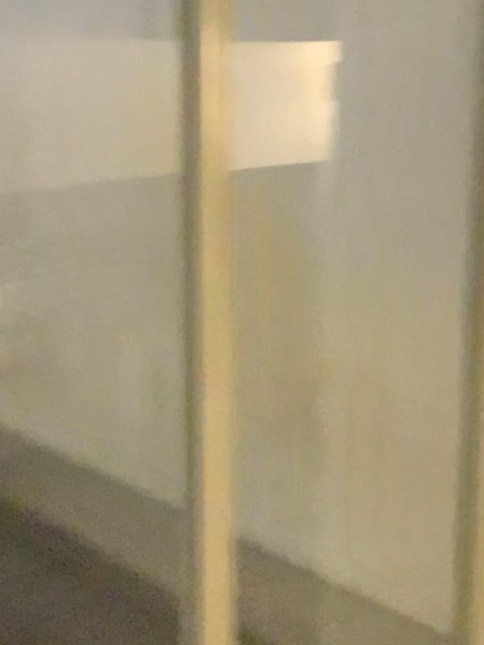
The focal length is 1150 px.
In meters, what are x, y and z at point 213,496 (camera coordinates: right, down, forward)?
(-0.04, 0.23, 1.56)

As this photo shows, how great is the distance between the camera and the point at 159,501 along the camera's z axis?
10.3 feet

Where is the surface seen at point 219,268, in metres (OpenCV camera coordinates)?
(-0.03, -0.07, 1.51)

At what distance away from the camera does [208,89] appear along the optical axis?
4.80ft

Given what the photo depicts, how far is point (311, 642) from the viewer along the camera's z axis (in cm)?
275

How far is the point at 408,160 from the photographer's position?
7.50 ft

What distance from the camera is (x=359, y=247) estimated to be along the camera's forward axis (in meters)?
2.42

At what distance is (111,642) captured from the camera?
2.87m

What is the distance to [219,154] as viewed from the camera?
1472mm

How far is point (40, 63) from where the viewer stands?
3.21m

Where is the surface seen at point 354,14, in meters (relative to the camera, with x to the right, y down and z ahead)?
(0.23, -0.62, 2.33)

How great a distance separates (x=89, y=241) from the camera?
3171 mm
